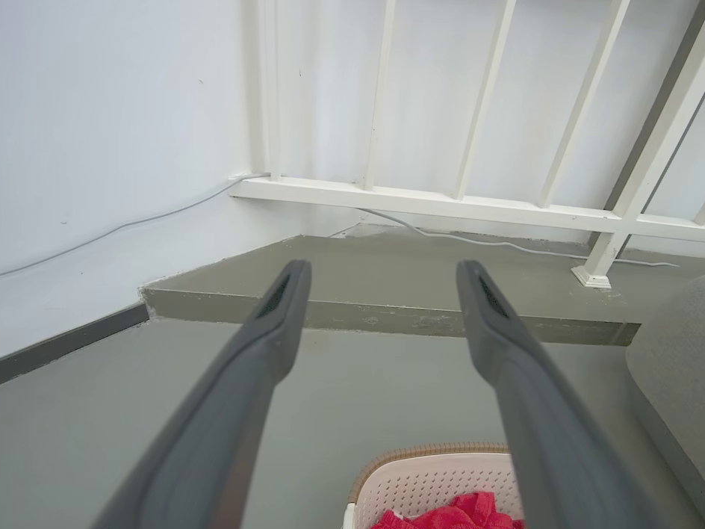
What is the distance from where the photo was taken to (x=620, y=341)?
2.562 ft

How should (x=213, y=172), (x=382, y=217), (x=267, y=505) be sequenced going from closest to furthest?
(x=267, y=505)
(x=213, y=172)
(x=382, y=217)

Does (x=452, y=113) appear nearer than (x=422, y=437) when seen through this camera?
No

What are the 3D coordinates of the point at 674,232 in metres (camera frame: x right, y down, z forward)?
(0.735, -0.071, 0.772)

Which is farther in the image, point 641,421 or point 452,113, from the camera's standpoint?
point 452,113

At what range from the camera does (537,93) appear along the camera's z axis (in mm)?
850

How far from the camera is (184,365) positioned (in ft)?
2.207

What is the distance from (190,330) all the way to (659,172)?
1013 millimetres

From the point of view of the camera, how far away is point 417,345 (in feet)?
2.471

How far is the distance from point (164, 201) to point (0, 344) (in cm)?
34.4

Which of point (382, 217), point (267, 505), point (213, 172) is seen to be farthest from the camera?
point (382, 217)

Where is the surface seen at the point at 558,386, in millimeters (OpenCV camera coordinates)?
(37, 22, 63)

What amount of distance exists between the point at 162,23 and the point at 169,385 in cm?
57.5

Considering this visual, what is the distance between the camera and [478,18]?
766 mm

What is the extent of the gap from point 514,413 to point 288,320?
5.1 centimetres

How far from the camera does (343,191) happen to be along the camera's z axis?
0.737m

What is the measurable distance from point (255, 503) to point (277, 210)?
57.1 cm

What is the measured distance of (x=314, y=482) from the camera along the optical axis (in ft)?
1.734

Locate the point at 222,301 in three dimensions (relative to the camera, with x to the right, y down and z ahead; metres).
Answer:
(-0.256, 0.073, 0.735)

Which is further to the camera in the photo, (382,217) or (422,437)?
(382,217)

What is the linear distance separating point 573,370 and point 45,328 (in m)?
0.984

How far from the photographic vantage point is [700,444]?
45.9 centimetres

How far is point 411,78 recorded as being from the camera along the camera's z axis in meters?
0.843
